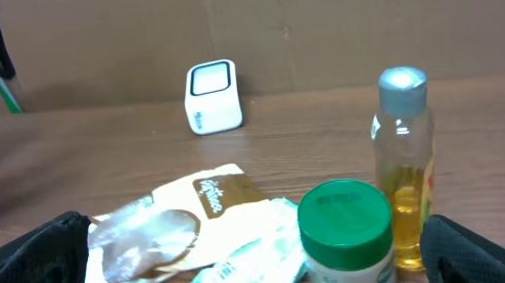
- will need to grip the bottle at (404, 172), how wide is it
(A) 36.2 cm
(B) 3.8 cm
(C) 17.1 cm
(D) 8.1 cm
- (B)
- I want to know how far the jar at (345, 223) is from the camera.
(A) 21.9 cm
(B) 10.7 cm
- (A)
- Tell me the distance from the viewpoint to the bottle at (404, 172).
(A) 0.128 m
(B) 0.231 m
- (B)
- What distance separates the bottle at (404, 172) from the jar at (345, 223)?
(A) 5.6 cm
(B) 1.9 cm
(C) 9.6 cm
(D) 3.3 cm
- (A)
